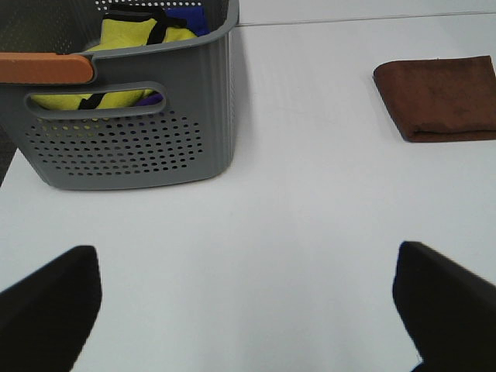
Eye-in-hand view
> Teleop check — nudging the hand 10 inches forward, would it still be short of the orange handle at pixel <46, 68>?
No
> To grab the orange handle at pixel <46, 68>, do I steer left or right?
From what I can see, left.
